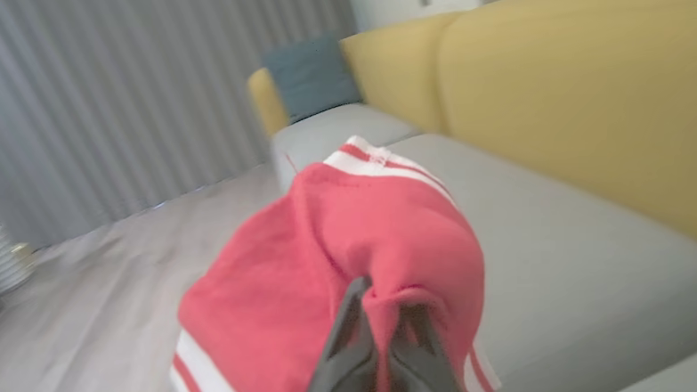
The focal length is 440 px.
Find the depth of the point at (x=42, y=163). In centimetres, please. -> 331 cm
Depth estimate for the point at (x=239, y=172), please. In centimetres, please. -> 360 cm
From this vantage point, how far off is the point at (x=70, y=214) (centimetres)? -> 343 cm
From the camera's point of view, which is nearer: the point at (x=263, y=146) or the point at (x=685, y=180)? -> The point at (x=685, y=180)
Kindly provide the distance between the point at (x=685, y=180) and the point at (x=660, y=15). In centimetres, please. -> 25 cm
